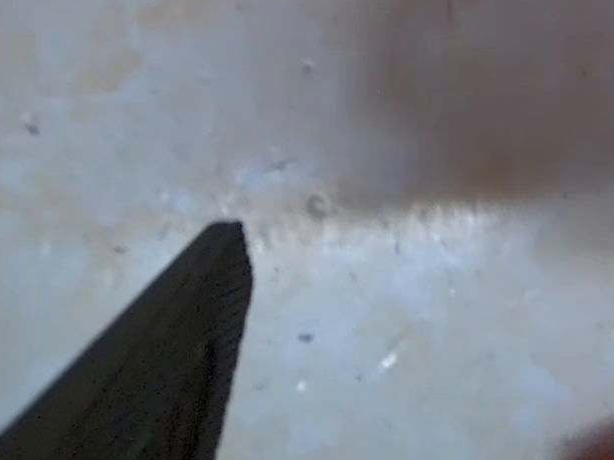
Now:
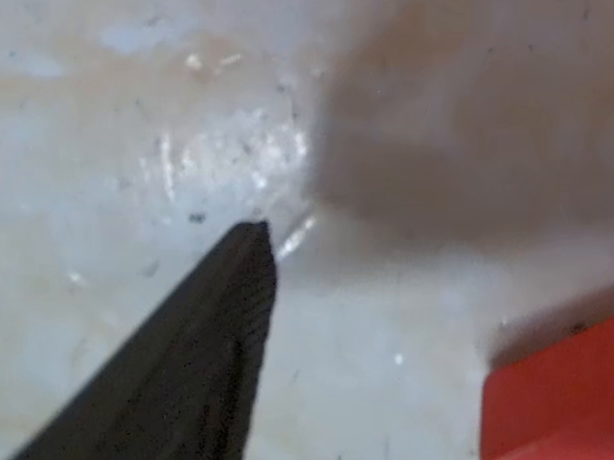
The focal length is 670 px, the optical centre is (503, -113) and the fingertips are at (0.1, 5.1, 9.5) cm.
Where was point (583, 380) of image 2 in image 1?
out of view
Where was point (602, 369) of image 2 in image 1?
out of view
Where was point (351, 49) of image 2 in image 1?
[448, 192]
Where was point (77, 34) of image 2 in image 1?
[215, 174]
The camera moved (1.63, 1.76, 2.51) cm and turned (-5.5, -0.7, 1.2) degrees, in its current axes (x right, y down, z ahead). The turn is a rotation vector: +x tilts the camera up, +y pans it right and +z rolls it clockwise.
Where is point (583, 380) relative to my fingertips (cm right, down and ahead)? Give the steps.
Match in image 1: out of view, so can't triangulate
Depth ≈ 10.5 cm
Right of the camera ≈ 1.3 cm
Down from the camera ≈ 7.2 cm
From the fingertips = (right, down, depth) - fingertips = (1.3, 7.2, 10.5) - (0.1, 5.1, 9.5) = (1.2, 2.1, 1.0) cm
Between the fingers? no
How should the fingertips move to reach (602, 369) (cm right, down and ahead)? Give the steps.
Match in image 1: out of view, so can't triangulate
Depth ≈ 10.5 cm
Right of the camera ≈ 1.6 cm
Down from the camera ≈ 7.1 cm
From the fingertips = (right, down, depth) - fingertips = (1.6, 7.1, 10.5) - (0.1, 5.1, 9.5) = (1.5, 2.0, 1.0) cm
Between the fingers? no
